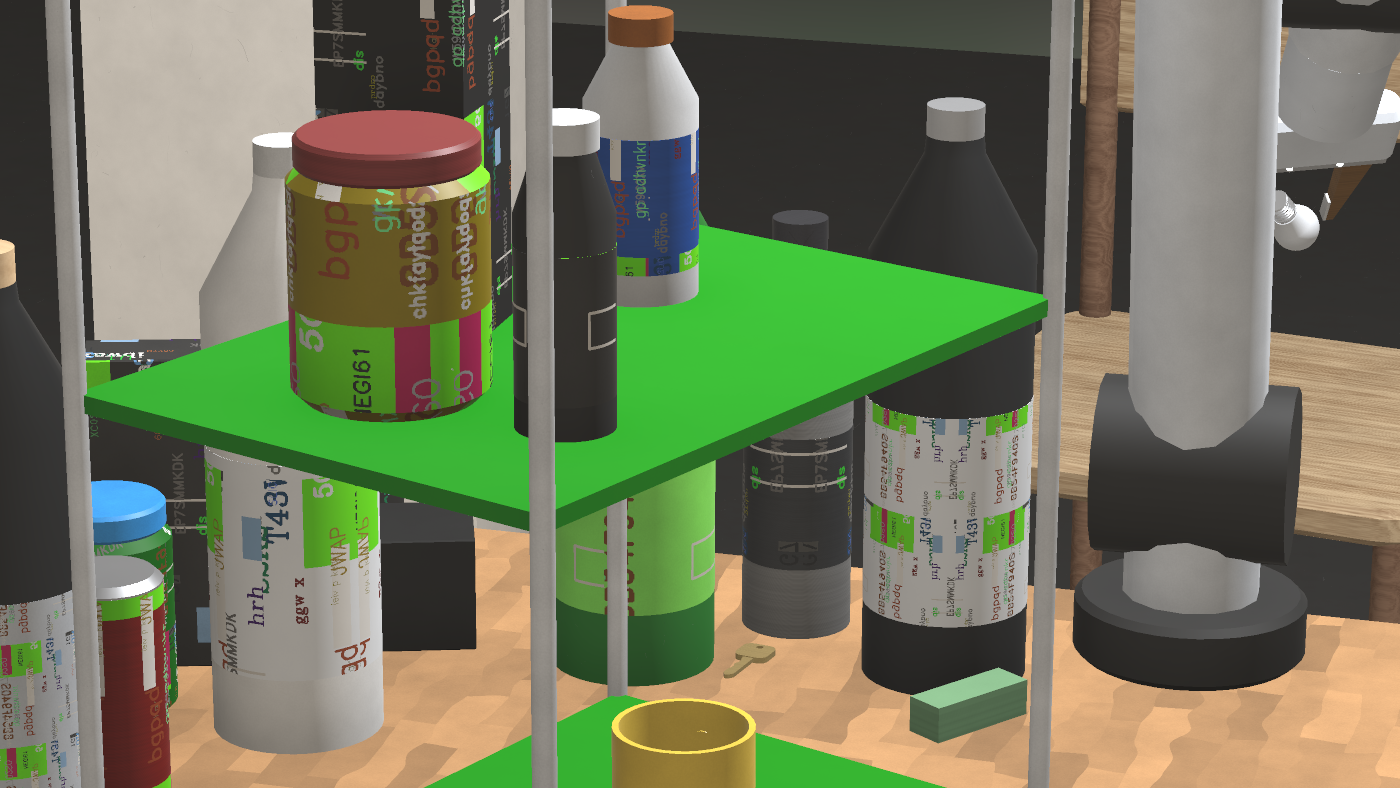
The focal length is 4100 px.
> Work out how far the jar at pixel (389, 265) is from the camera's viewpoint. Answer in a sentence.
From the lens, the jar at pixel (389, 265) is about 1.71 m away.
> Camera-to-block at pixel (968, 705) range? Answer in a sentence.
Seen from the camera, the block at pixel (968, 705) lies at a depth of 2.11 m.
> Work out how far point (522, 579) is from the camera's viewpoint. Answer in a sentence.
Point (522, 579) sits 2.33 m from the camera.
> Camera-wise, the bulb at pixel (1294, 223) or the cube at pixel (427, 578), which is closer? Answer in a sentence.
Comparing the bulb at pixel (1294, 223) with the cube at pixel (427, 578), the nearer to the camera is the cube.
